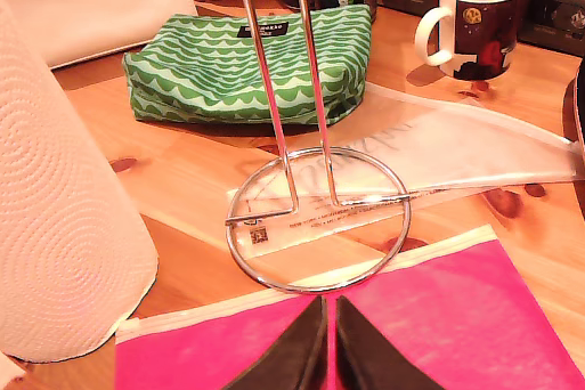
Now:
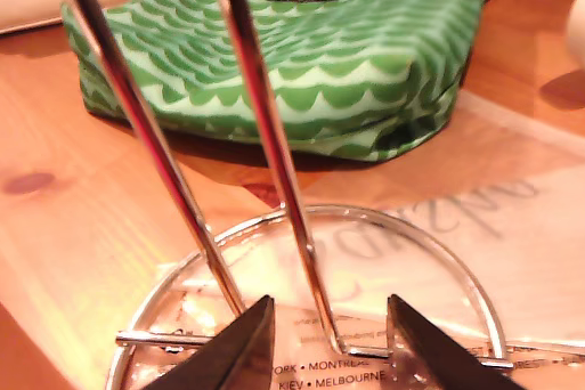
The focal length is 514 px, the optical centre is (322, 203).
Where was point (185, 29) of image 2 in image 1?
[191, 61]
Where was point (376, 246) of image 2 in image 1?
[339, 163]
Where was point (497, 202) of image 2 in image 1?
[394, 134]
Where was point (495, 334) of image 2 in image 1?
[401, 188]
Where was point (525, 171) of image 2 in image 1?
[404, 119]
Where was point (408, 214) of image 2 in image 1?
[352, 147]
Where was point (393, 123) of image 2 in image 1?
[336, 102]
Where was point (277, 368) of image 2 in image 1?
[307, 220]
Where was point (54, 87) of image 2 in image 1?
[100, 107]
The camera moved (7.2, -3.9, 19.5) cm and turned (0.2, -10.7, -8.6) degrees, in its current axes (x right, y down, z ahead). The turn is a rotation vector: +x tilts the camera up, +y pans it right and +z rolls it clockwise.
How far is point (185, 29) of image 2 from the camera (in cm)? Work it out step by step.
In image 1: (191, 61)
Lens distortion: small
Corrected for the turn = (191, 61) rotated by (-0.2, 10.7, 8.6) degrees = (311, 56)
Disparity in x = 311 - 185 = 126 px
Pixels from centre = 311 - 322 = -11 px
Depth = (focal length × move right - pixels from centre × move ahead) / disparity = (514 × 7.2 - (-11) × 19.5) / 126 = (3700.8 - (-214.5)) / 126 = 3915.3 / 126 = 31.1 cm
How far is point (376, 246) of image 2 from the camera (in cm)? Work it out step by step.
In image 1: (339, 163)
Lens distortion: small
Corrected for the turn = (339, 163) rotated by (-0.2, 10.7, 8.6) degrees = (442, 174)
Disparity in y = 174 - 246 = -72 px
Pixels from centre = 174 - 203 = -29 px
Depth = (focal length × move down - pixels from centre × move ahead) / disparity = (514 × (-3.9) - (-29) × 19.5) / (-72) = (-2004.6 - (-565.5)) / (-72) = -1439.1 / (-72) = 20.0 cm
